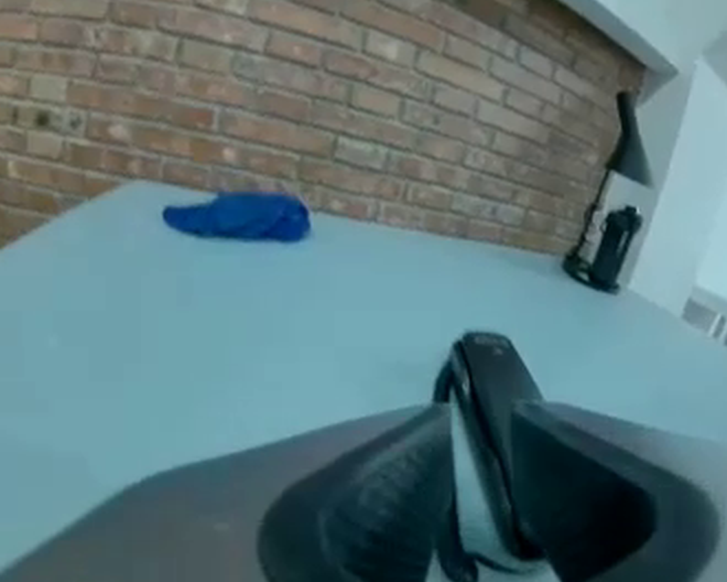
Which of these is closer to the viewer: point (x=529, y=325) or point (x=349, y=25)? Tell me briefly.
I'd say point (x=529, y=325).

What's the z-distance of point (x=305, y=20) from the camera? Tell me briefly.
The camera is 57.1 centimeters from point (x=305, y=20).

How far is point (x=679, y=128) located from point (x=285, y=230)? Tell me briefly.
It comes to 102.5 centimeters.

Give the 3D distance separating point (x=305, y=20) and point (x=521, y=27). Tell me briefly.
Around 51.2 centimeters, point to point.

